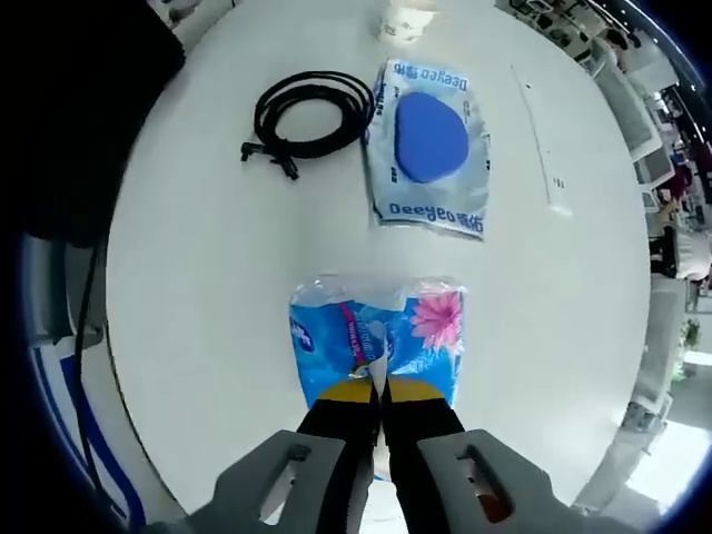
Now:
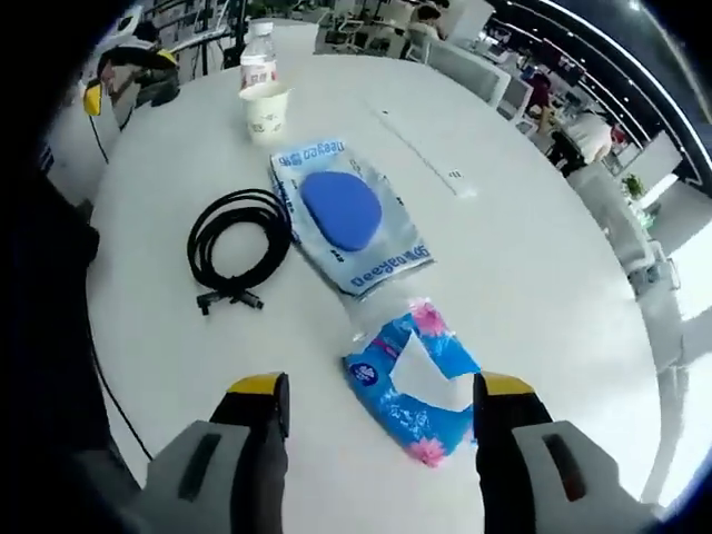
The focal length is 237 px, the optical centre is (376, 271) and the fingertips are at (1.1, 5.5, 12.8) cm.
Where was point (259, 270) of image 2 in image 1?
[313, 146]
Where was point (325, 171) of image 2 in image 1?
[434, 98]
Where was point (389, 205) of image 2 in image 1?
[476, 162]
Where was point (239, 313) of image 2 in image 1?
[273, 174]
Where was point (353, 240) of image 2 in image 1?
[418, 171]
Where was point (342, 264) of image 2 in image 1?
[392, 184]
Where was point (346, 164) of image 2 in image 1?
[459, 102]
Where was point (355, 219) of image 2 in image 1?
[433, 154]
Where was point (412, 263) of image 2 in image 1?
[459, 226]
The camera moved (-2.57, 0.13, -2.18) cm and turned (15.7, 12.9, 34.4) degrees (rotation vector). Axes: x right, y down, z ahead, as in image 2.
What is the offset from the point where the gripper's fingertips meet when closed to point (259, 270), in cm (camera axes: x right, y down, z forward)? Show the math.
Same point in image 1: (313, 146)
Lens distortion: too large to triangulate
Depth by eye ≈ 19.6 cm
Right of the camera ≈ -10.6 cm
Down from the camera ≈ -0.1 cm
From the fingertips = (right, down, depth) − fingertips = (-10.6, -0.1, 19.6) − (1.1, 5.5, 12.8) = (-11.7, -5.6, 6.8) cm
Would the fingertips close on that exact spot? no
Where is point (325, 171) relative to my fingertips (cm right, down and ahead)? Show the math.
Same point in image 1: (434, 98)
Lens distortion: too large to triangulate
Depth by eye ≈ 27.0 cm
Right of the camera ≈ -6.3 cm
Down from the camera ≈ -12.4 cm
From the fingertips = (right, down, depth) − fingertips = (-6.3, -12.4, 27.0) − (1.1, 5.5, 12.8) = (-7.4, -17.9, 14.2) cm
Would the fingertips close on that exact spot? no
